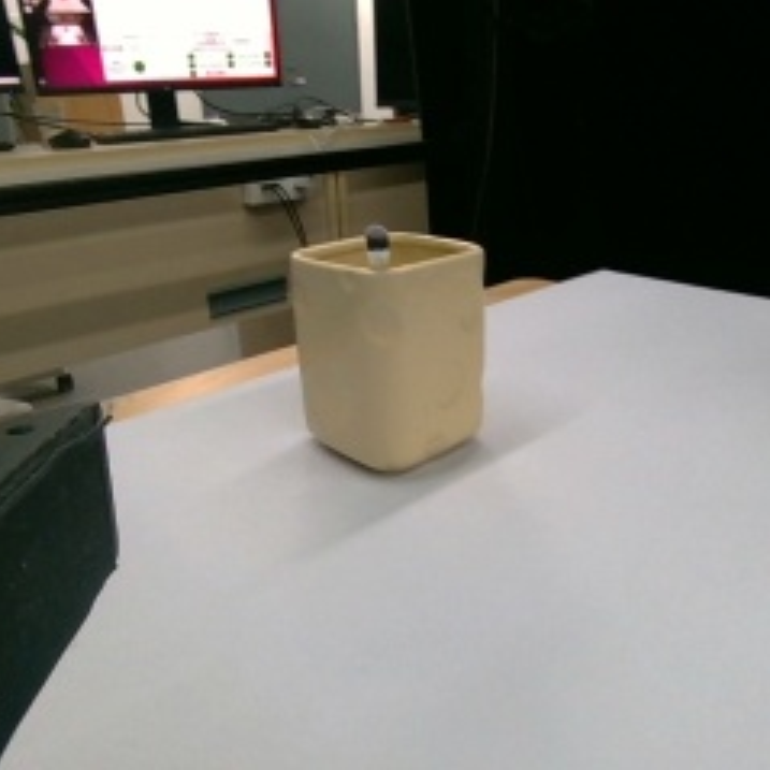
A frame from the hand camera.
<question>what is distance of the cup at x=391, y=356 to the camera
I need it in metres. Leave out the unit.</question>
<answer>0.332</answer>
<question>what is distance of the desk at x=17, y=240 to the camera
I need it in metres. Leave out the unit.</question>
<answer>1.325</answer>
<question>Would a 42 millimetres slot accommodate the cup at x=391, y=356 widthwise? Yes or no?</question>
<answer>No</answer>
